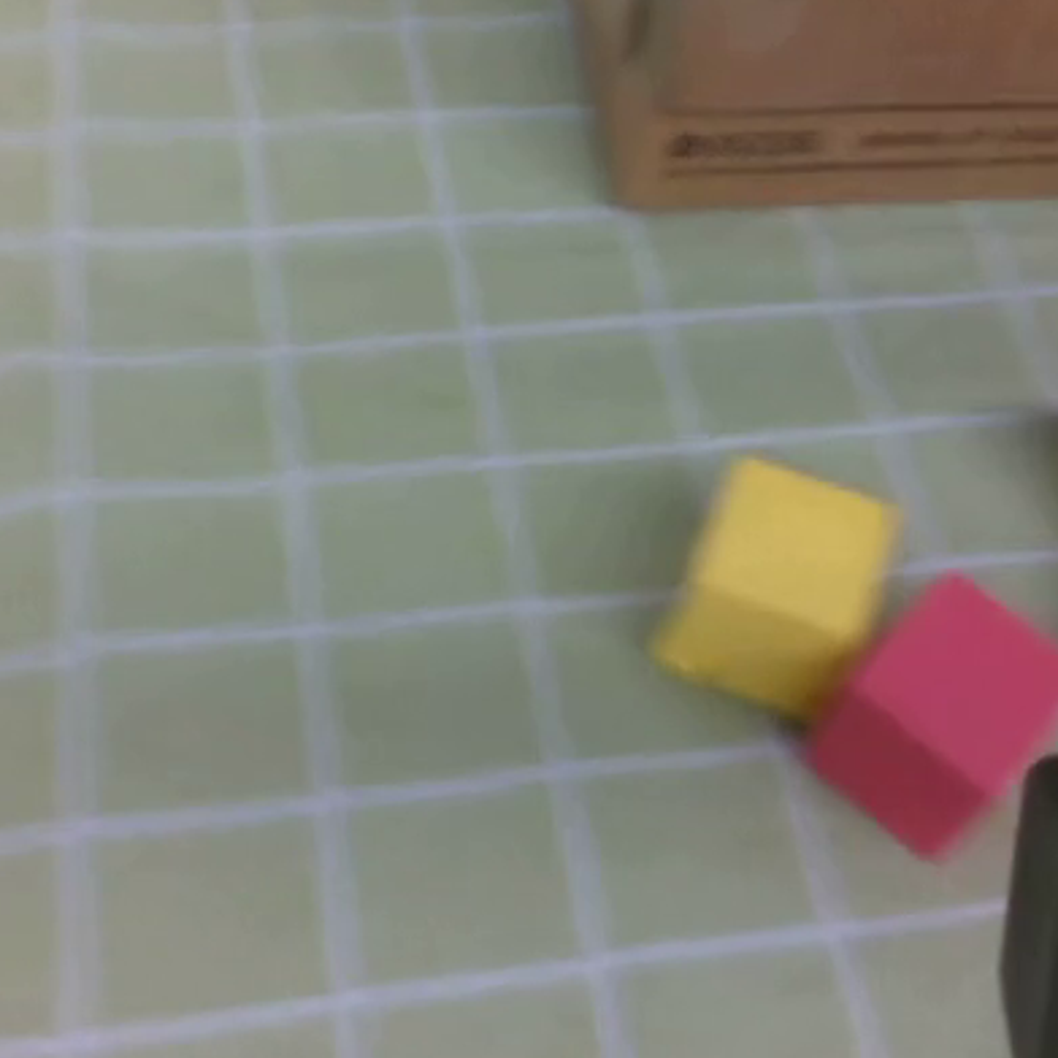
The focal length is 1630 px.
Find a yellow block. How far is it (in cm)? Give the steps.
Position in the image: (769, 626)
Edge pixels: (740, 695), (825, 484)
Size in the image = √((825 - 740)² + (695 - 484)²) = 227 px
Physical size ≈ 5.0 cm
Distance from the camera = focal length × physical size / size in the image = 1630 × 5.0 / 227 = 35.9 cm
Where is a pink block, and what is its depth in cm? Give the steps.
Position in the image: (961, 694)
Edge pixels: (867, 810), (1020, 621)
Size in the image = √((1020 - 867)² + (810 - 621)²) = 243 px
Physical size ≈ 5.1 cm
Distance from the camera = focal length × physical size / size in the image = 1630 × 5.1 / 243 = 34.2 cm
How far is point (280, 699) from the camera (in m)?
0.35
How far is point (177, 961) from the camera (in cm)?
31.8
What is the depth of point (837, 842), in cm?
34.8
